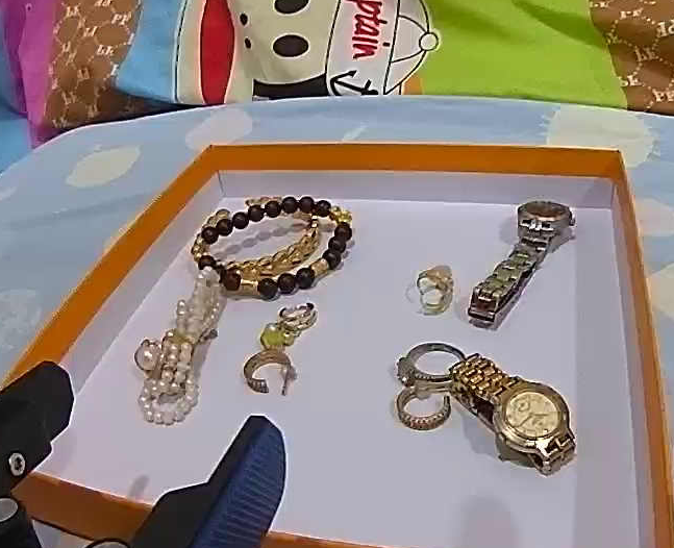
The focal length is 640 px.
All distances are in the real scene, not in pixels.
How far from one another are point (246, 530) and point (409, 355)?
135 millimetres

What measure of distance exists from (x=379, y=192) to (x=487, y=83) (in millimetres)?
194

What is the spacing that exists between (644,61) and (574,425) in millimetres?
351

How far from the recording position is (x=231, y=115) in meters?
0.435

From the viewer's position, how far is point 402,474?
0.189m

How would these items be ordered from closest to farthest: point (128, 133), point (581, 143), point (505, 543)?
point (505, 543) < point (581, 143) < point (128, 133)

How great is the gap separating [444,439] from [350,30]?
0.372m

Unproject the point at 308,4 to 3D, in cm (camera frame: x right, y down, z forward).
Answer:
(-2.9, -20.8, 47.5)

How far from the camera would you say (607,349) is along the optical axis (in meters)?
0.212

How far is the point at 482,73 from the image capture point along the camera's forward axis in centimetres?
45.9

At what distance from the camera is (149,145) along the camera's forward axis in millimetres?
422

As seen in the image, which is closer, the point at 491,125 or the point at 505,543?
the point at 505,543

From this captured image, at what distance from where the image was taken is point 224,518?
91 millimetres

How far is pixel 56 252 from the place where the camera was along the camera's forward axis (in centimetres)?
33.0

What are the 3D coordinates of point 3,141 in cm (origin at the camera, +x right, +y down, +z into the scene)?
(-35.1, -13.0, 59.4)

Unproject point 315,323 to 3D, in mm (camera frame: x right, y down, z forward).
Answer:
(-9, 19, 252)

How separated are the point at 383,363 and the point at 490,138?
0.582 ft

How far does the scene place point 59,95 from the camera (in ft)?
1.852

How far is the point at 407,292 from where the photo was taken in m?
0.259

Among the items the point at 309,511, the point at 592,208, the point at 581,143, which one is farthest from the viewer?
the point at 581,143

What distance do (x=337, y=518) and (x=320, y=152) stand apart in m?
0.189

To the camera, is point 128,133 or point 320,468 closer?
point 320,468

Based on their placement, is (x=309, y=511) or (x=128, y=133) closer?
(x=309, y=511)
